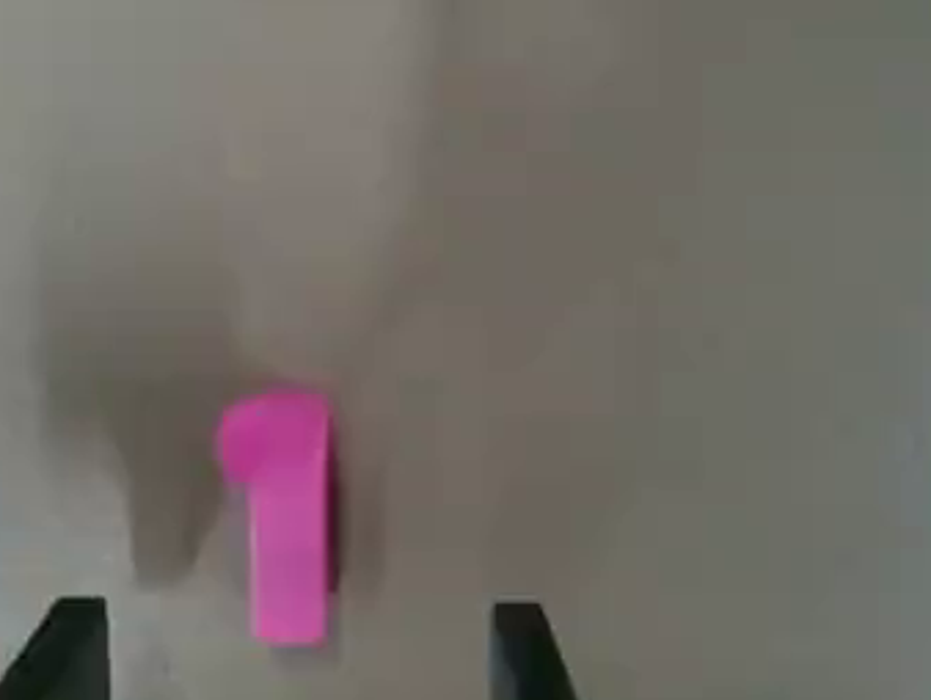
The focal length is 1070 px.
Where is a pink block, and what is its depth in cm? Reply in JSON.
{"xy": [274, 442], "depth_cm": 15.9}
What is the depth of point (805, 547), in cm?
17.0
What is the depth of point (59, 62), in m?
0.156
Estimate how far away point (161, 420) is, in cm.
16.8
